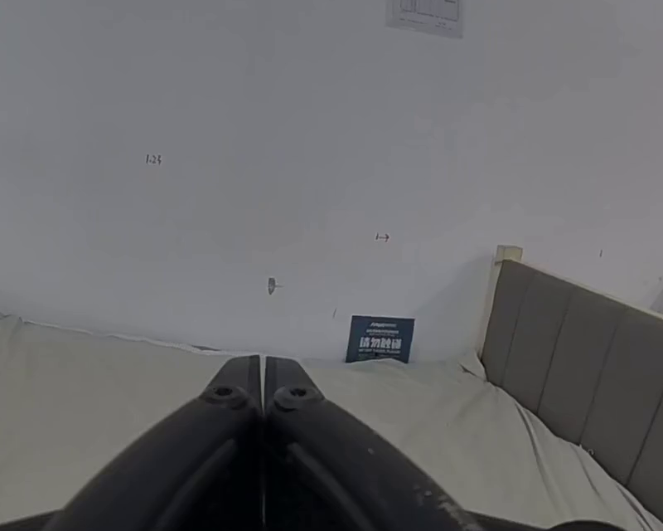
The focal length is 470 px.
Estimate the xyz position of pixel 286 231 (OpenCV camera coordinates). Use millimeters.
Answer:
(-114, -84, 1195)

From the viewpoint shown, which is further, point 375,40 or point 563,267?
point 563,267

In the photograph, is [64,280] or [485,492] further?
[64,280]

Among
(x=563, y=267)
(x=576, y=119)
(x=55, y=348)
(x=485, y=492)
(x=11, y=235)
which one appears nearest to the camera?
(x=485, y=492)

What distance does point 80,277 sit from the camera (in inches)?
44.57

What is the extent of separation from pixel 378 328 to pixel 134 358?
633 millimetres

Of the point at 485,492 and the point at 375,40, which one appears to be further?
the point at 375,40

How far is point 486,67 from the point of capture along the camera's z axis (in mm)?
1192

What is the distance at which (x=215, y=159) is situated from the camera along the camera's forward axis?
3.702 feet

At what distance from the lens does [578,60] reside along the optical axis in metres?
1.235

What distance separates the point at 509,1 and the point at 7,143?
4.870 ft

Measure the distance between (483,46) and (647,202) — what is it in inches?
31.27

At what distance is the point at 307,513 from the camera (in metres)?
0.081

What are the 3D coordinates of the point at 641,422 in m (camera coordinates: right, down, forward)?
(0.491, 0.273, 0.637)

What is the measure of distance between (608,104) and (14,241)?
5.939 ft

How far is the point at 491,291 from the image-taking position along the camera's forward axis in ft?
4.082

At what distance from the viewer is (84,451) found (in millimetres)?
641

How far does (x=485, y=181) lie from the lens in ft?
4.122

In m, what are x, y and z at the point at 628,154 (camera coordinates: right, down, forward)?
(0.980, -0.303, 1.327)

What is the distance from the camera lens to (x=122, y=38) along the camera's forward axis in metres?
1.021

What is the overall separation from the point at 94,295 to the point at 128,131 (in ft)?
1.466

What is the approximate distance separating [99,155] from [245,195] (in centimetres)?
39.8

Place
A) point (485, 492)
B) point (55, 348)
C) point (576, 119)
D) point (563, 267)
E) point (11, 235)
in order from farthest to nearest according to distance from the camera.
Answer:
point (563, 267) → point (576, 119) → point (11, 235) → point (55, 348) → point (485, 492)
